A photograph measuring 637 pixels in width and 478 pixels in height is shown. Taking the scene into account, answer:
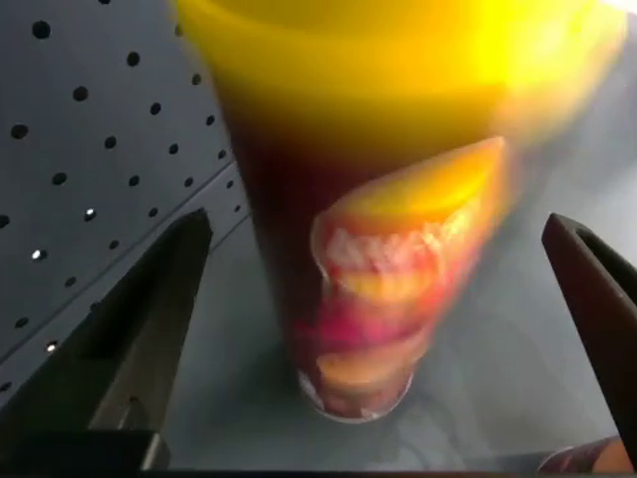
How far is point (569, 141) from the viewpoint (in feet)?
1.05

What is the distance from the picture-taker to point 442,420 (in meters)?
0.22

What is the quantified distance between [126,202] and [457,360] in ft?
0.64

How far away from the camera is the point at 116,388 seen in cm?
7.6

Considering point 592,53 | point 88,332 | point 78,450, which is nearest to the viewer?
point 78,450

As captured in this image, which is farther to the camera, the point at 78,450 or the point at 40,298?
the point at 40,298

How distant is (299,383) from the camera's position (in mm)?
234

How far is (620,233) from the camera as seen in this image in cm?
27.1

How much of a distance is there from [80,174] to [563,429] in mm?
263

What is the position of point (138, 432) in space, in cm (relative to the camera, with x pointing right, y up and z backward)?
(-2.7, -2.9, -6.7)

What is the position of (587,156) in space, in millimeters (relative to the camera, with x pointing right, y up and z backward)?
(202, 62, -311)

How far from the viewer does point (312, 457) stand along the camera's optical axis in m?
0.21

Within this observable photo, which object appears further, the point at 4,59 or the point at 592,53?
the point at 592,53

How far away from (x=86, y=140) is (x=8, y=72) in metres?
0.04

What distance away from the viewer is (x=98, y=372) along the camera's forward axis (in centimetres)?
7.6

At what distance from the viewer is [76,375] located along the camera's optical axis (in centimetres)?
7.6

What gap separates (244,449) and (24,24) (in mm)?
203

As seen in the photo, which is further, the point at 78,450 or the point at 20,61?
the point at 20,61

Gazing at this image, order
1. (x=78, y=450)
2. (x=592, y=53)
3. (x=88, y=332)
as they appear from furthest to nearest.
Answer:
(x=592, y=53) > (x=88, y=332) > (x=78, y=450)

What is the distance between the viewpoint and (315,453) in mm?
214

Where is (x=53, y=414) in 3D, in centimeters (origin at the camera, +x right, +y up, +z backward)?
(-4.1, -2.7, -7.0)

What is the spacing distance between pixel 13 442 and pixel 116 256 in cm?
18.6

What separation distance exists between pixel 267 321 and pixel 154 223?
3.34 inches
